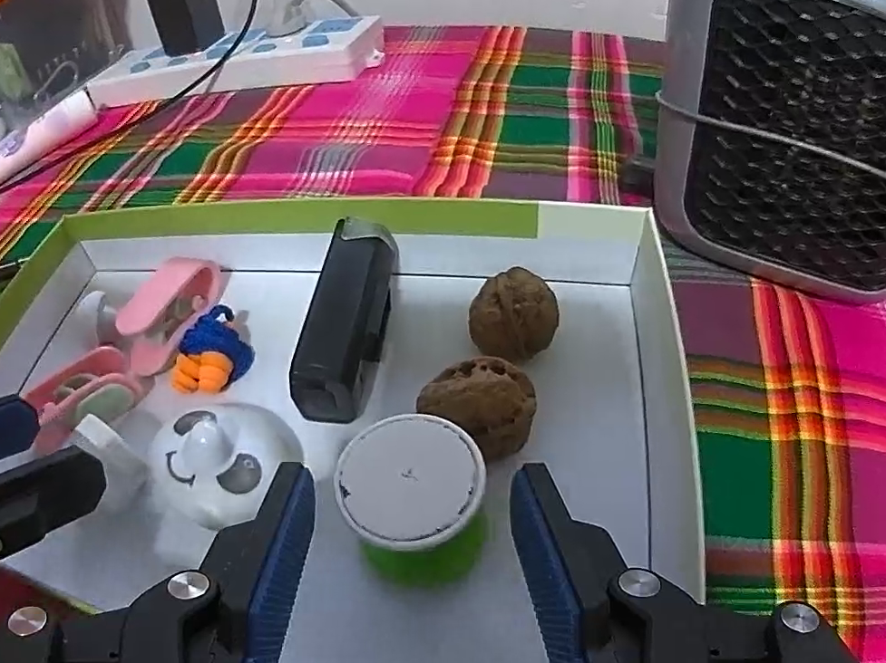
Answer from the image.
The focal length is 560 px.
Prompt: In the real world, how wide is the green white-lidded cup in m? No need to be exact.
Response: approx. 0.03 m

